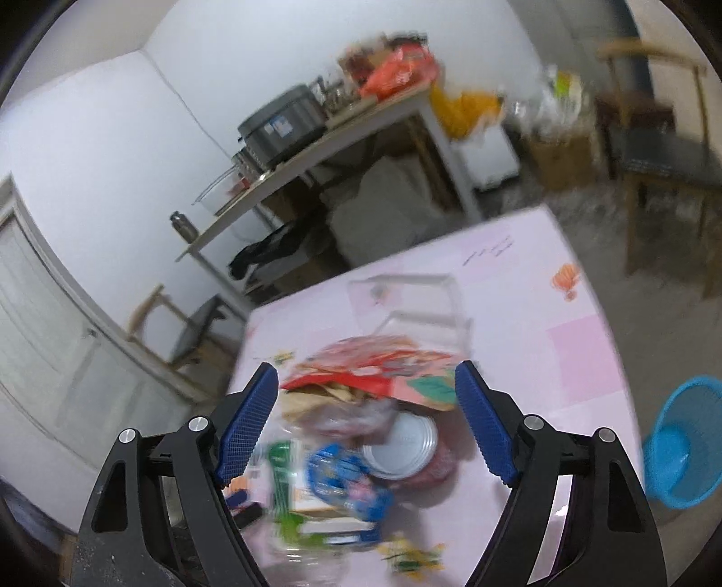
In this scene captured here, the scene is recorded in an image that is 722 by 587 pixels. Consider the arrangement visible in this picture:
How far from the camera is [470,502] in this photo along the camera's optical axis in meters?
0.188

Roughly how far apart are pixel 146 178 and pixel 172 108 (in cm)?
89.5

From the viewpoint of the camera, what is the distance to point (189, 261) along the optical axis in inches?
60.91

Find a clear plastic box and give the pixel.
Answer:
[415,302]

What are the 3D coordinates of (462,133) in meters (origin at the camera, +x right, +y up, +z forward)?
(0.508, 0.879, 1.261)

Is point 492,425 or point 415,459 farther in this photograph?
point 415,459

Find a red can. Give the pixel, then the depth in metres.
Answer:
[401,440], 0.187 metres

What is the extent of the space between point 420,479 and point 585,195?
134.6 centimetres

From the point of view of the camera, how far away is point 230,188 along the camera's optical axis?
3.489 ft

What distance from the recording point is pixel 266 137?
70.4 centimetres

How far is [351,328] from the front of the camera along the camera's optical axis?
45.5 centimetres

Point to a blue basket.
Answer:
(681, 443)

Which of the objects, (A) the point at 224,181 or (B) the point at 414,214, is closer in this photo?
(A) the point at 224,181

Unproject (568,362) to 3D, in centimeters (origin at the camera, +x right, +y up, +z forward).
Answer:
(20.4, -6.8, 22.4)

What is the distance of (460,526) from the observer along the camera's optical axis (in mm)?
175

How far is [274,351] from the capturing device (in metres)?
0.540

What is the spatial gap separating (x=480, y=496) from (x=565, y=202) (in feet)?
4.178

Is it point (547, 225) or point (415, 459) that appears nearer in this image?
point (415, 459)

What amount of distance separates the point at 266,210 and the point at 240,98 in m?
1.102

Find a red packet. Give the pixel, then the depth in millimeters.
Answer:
(384, 370), 218 millimeters

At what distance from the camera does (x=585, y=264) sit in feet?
2.439
